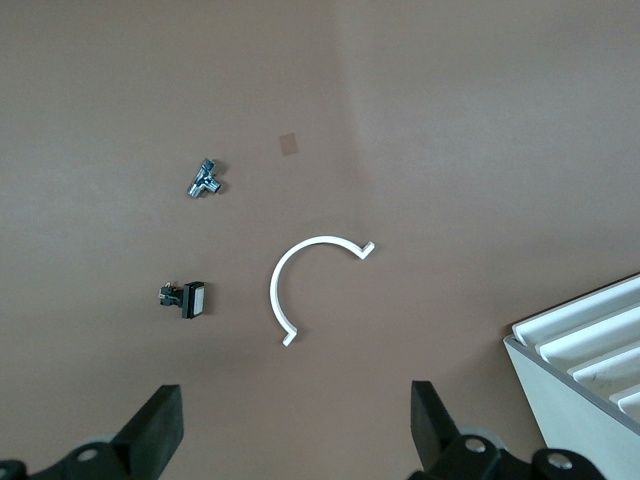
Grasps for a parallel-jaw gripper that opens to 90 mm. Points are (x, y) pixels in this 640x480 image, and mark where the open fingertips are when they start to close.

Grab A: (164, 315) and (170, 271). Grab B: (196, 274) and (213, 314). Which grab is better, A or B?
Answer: A

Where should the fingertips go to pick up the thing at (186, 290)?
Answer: [[182, 319], [184, 275]]

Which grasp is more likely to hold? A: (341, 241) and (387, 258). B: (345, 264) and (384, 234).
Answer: B

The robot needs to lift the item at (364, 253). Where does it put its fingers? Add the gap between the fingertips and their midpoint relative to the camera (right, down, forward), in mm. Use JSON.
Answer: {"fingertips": [[348, 259], [351, 232]], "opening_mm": 40, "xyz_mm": [40, 2, 577]}

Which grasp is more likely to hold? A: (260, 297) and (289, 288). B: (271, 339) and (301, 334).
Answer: A

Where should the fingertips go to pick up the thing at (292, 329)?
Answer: [[264, 287], [285, 290]]

